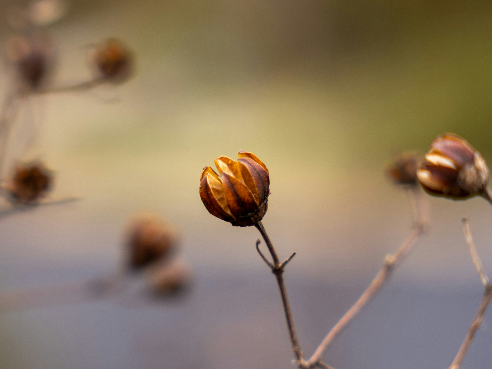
Operator: Can you estimate how wide the blurred seed pod at <453, 169> actually is (m)?
Robot: approx. 0.010 m
Operator: What's the distance from my viewpoint to the blurred seed pod at <453, 169> (m)?
Robot: approx. 0.076 m
